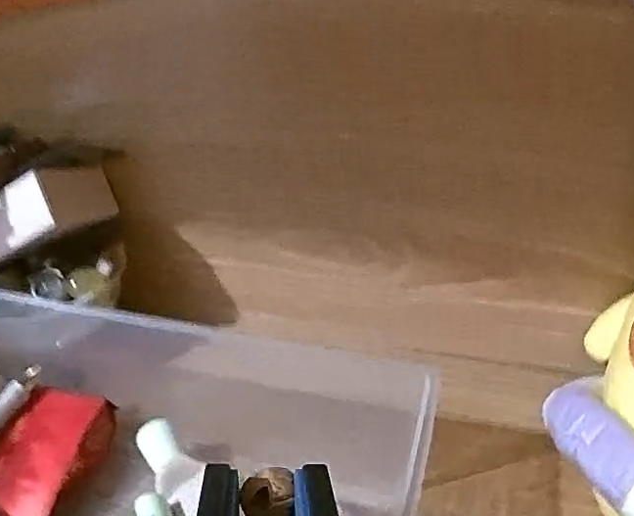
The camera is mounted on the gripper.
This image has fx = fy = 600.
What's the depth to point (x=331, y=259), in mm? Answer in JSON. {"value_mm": 357}
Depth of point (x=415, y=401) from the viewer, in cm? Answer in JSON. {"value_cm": 24.2}
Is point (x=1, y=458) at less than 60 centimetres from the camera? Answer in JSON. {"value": true}
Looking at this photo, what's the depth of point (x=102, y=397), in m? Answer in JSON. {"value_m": 0.293}
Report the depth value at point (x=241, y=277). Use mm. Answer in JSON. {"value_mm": 378}
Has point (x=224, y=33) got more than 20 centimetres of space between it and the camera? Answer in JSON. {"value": true}
